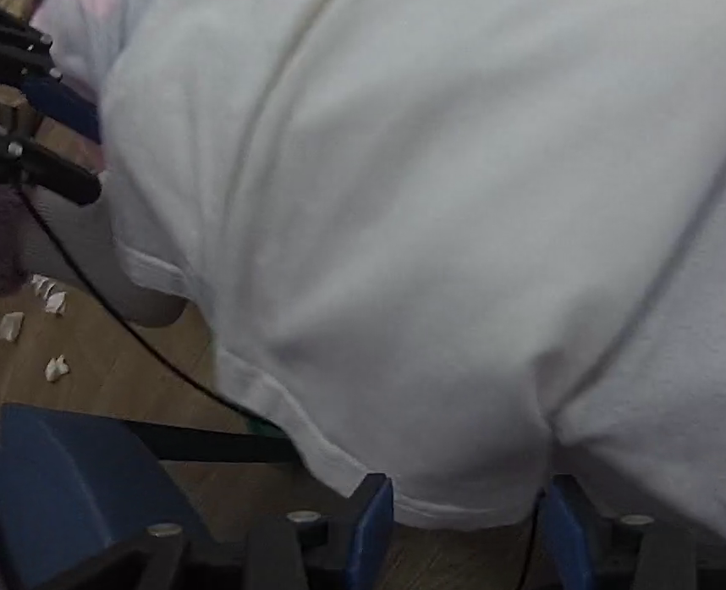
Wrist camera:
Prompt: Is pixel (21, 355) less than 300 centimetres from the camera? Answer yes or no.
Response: Yes

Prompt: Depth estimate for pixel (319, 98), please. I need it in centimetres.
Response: 18.6 centimetres

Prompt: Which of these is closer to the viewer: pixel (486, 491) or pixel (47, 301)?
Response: Pixel (486, 491)

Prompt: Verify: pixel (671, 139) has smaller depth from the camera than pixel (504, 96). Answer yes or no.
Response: Yes

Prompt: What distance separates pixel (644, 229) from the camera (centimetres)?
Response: 13.1 centimetres

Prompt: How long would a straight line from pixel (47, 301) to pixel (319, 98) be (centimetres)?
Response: 128.9 centimetres

